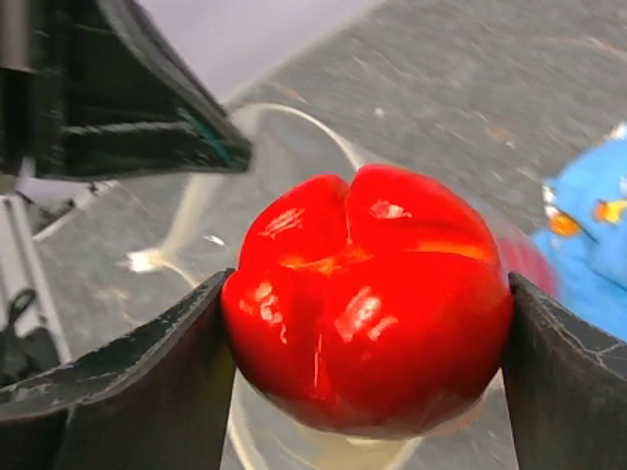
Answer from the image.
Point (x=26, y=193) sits 72.8 cm from the camera.
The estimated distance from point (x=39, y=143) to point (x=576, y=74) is 48.9 cm.
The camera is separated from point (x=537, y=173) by 49.4 cm.
